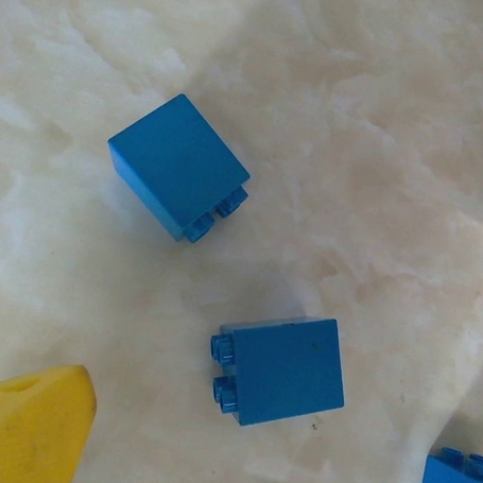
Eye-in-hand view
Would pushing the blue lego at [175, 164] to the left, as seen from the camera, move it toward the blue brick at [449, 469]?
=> no
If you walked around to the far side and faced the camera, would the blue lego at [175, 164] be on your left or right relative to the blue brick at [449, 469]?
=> right
